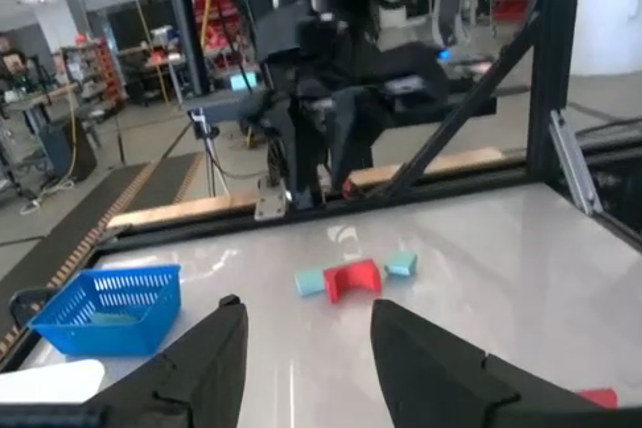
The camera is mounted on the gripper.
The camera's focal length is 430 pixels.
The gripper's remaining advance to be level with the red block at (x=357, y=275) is 0.365 meters.
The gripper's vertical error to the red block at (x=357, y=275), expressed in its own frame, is 0.154 meters down.
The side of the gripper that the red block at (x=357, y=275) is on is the right.
